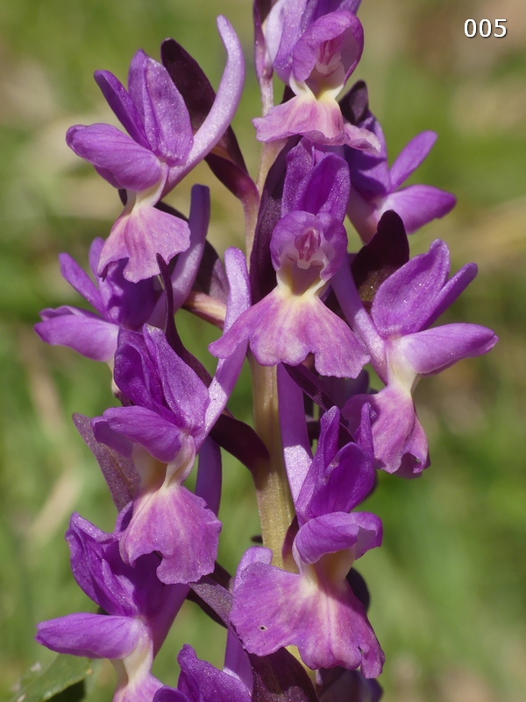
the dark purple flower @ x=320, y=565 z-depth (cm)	13
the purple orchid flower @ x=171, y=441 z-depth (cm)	13
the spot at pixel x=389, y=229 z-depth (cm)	14
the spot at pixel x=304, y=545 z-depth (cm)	13
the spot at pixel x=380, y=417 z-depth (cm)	13
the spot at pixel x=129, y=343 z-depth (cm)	13
